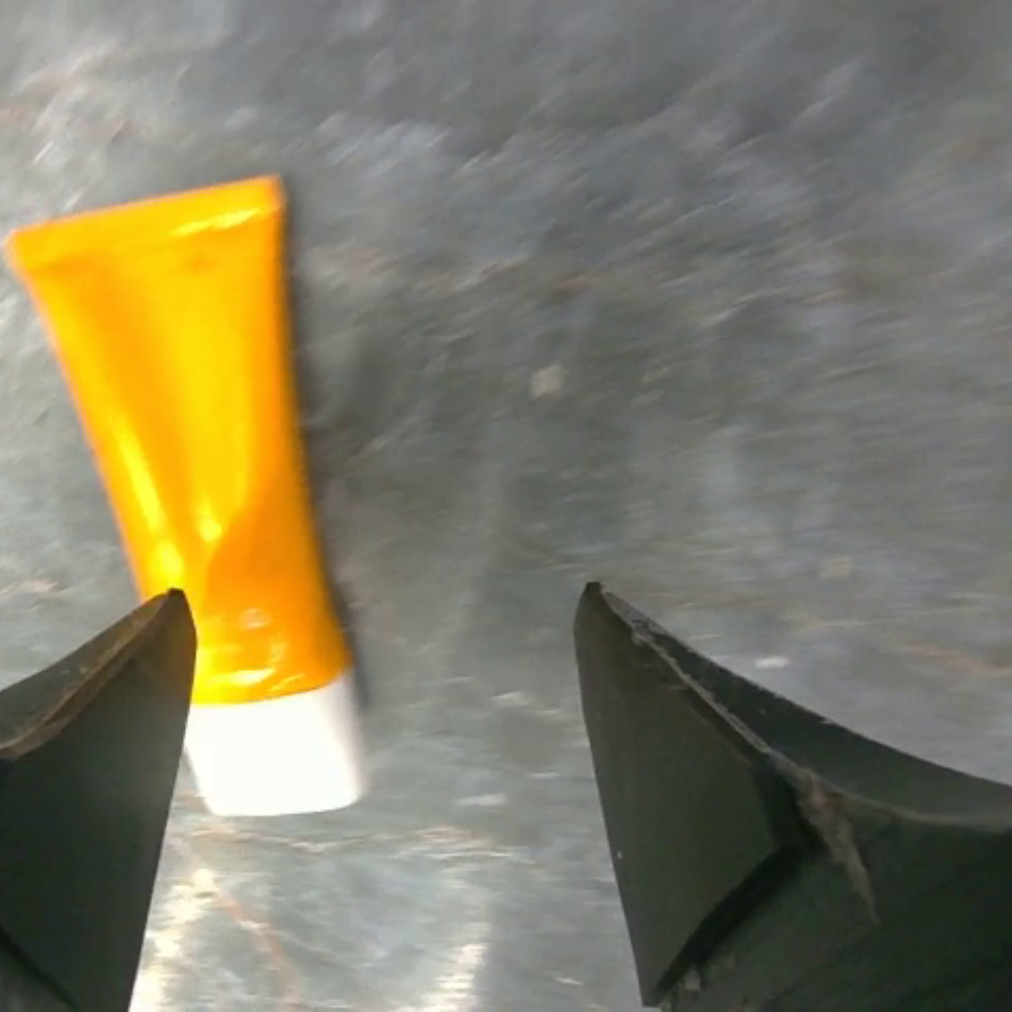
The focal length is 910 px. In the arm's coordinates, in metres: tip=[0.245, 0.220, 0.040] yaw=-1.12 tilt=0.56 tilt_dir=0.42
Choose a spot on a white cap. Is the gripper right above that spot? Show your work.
White cap: at (277, 747)
Going straight down, the gripper lands at: (382, 538)
Offset right in the picture ≈ -0.021 m
Offset up in the picture ≈ -0.036 m
Picture right, in the arm's axes = (cos(yaw), sin(yaw)) = (cos(-1.12), sin(-1.12)) = (0.436, -0.900)
Picture up, in the arm's axes = (-sin(yaw), cos(yaw)) = (0.900, 0.436)
Move = offset right × picture right + offset up × picture up = -0.021 × (0.436, -0.900) + (-0.036) × (0.900, 0.436) = (-0.042, 0.003) m
Target = tip + move = (0.245, 0.220) + (-0.042, 0.003) = (0.203, 0.223) m
Distance to move = √((-0.042)² + 0.003²) = 0.042 m
Lined up (within 0.02 m)? 0.042 ≥ 0.02, so no
